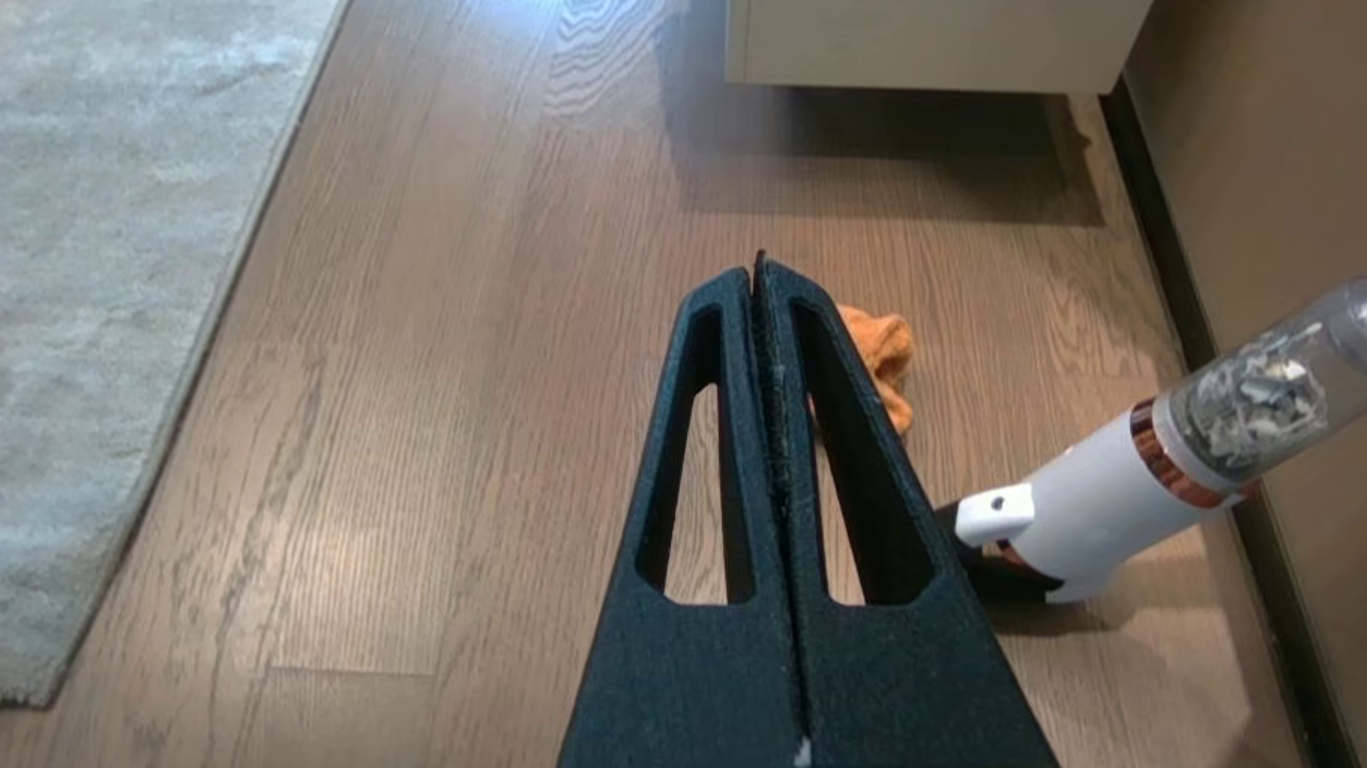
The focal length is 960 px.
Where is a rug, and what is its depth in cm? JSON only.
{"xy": [15, 51], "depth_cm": 115.1}
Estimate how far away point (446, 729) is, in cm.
69.5
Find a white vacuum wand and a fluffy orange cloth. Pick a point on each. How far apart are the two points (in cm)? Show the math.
White vacuum wand: at (1169, 459), depth ≈ 57.2 cm
Fluffy orange cloth: at (883, 336), depth ≈ 82.3 cm
Gap across the image ≈ 13.8 cm
Depth gap = 82.3 − 57.2 = 25.1 cm
Total distance = √(gap across the image² + depth gap²) = √(13.8² + 25.1²) = 28.6 cm
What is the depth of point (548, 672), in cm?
71.9
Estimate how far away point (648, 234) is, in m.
0.988
